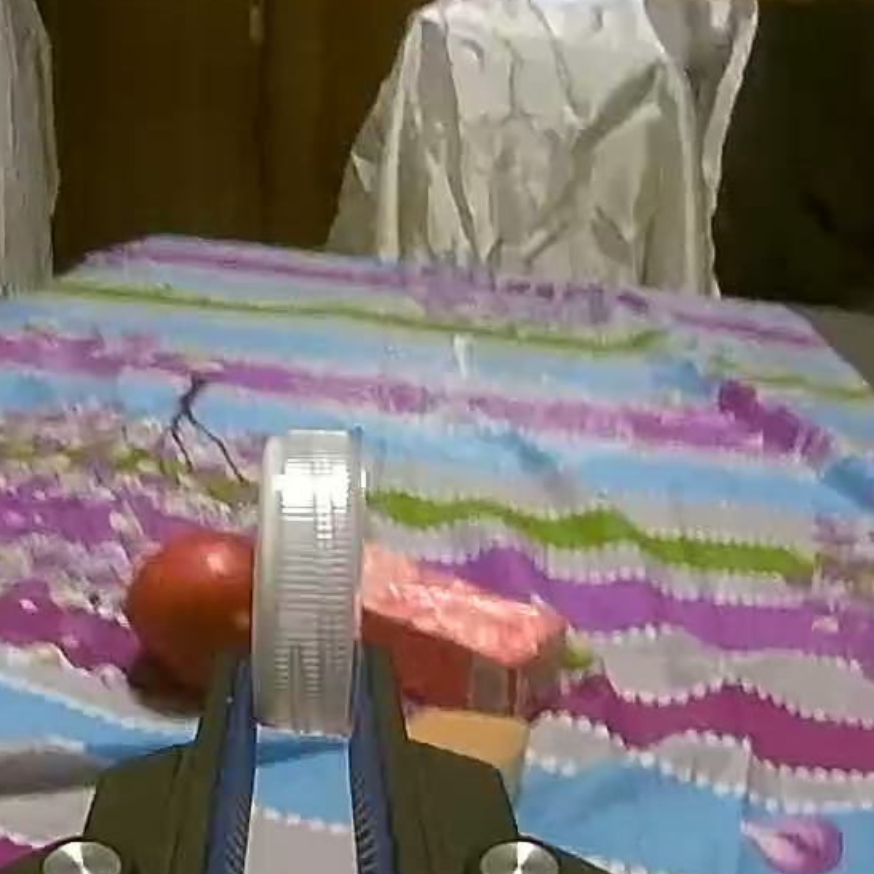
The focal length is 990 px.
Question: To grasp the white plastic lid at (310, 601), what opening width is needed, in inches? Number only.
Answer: 0.5

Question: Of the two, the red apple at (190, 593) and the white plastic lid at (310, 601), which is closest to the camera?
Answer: white plastic lid

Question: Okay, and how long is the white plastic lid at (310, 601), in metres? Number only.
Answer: 0.036

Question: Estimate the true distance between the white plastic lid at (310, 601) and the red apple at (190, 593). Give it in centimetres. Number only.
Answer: 28.7

